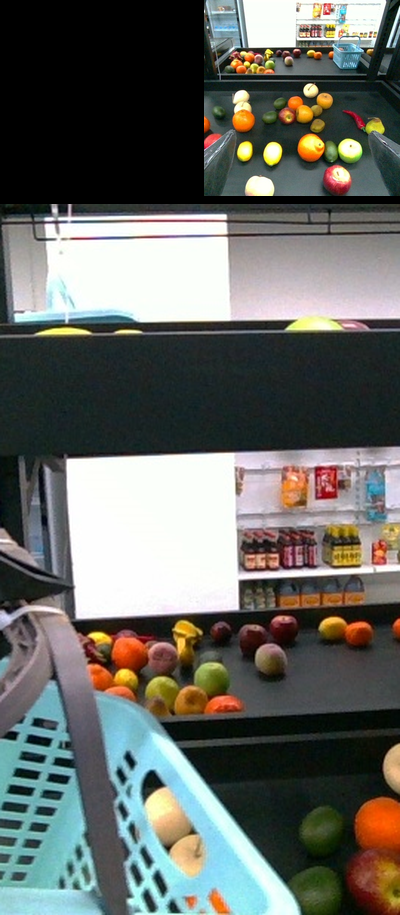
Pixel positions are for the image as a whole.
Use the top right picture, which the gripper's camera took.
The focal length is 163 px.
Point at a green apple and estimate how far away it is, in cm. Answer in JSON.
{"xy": [349, 150], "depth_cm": 56.6}
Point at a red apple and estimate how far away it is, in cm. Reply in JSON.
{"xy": [336, 179], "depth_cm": 46.6}
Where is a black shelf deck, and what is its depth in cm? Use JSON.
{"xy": [385, 102], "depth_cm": 92.3}
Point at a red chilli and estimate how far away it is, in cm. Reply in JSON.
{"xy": [356, 118], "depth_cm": 77.4}
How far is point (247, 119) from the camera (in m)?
0.693
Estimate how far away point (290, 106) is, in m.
0.832
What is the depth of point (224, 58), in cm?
146.8
